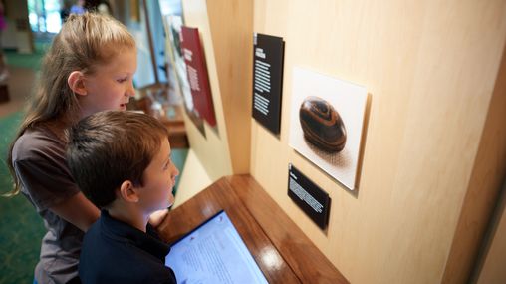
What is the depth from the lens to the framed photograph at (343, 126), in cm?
88.3
